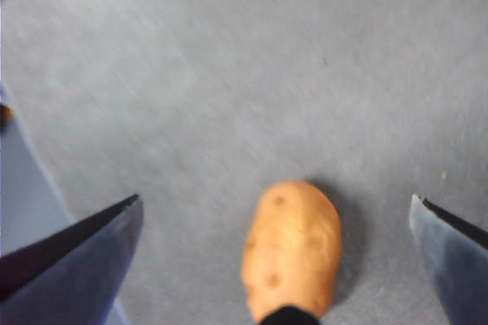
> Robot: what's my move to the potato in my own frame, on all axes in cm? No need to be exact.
For the tool tip to get to the potato, move it 0 cm right, 7 cm down and 7 cm forward.
